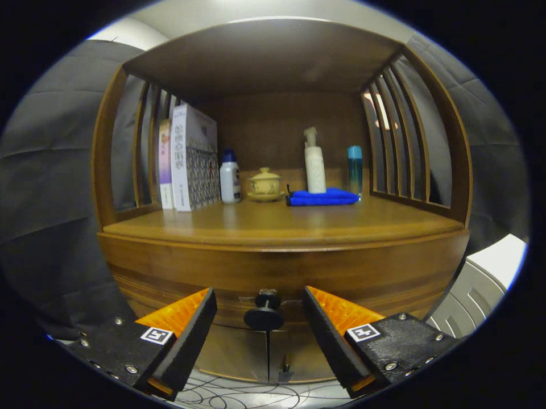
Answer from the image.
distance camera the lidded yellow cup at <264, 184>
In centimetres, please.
38.6 cm.

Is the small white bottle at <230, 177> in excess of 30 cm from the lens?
Yes.

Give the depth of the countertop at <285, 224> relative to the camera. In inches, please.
9.0 in.

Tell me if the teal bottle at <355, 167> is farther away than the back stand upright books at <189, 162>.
Yes.

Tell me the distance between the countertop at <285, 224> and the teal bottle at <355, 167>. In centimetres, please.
27.7 cm.

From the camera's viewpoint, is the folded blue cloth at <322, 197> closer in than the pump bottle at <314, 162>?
Yes.

